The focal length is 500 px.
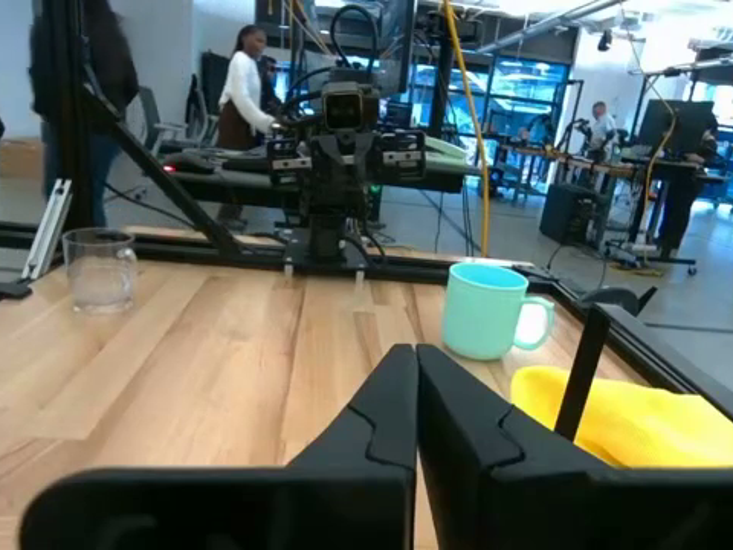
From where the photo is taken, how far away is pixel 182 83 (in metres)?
4.659

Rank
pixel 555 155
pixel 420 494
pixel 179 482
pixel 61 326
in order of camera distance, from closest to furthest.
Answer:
pixel 179 482 → pixel 420 494 → pixel 61 326 → pixel 555 155

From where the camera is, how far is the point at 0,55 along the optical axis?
420.5 centimetres

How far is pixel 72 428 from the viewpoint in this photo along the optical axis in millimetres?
366

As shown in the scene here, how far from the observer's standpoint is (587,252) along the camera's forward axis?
13.545 feet

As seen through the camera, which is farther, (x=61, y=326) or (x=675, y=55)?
(x=675, y=55)

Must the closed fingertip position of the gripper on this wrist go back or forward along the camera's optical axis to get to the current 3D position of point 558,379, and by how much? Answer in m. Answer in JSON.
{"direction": "forward", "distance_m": 0.310}

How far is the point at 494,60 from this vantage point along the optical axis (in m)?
4.628

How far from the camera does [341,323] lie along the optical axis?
59.9 cm

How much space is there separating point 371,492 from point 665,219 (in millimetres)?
4829

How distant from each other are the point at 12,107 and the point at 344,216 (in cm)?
483.5

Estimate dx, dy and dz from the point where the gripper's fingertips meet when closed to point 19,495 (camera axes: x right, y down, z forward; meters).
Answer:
(-0.226, 0.116, 0.195)

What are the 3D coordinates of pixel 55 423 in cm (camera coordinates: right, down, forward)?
(-23.1, 11.1, 37.0)

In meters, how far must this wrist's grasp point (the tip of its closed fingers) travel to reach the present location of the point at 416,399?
0.031

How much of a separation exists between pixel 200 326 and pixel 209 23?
4793 mm

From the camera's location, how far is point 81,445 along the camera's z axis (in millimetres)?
352

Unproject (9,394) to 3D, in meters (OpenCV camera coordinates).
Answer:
(-0.284, 0.096, 0.396)

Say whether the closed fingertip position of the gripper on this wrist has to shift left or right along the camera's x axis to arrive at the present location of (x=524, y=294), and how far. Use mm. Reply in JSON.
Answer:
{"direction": "right", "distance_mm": 159}

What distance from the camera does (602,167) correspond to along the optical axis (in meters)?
4.103

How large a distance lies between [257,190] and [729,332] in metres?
3.008

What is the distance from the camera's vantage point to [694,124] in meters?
3.912

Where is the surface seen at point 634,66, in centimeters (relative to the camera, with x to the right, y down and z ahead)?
(254.7, -197.8, 463.8)

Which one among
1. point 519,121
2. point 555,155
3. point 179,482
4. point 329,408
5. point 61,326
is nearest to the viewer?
point 179,482

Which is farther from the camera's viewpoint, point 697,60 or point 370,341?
point 697,60

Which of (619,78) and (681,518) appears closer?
(681,518)

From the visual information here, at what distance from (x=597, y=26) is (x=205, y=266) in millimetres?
5090

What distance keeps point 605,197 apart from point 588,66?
1.488 meters
